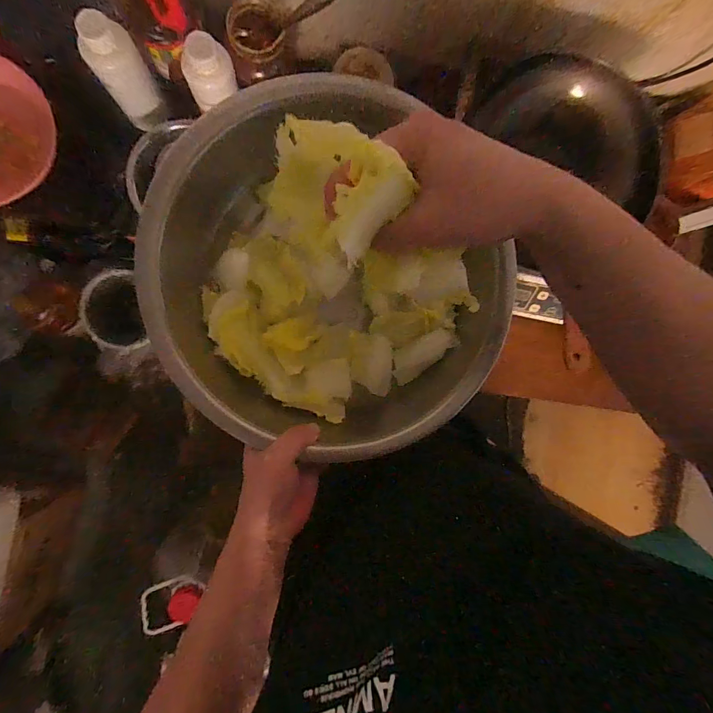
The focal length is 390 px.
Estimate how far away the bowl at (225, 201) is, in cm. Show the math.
Opposite edges: (325, 71), (325, 463)
Real size ≈ 38.7 cm
Apparent size = 463 - 71 = 392 px
Depth = focal length × real size / apparent size = 390 × 38.7 / 392 = 38.5 cm
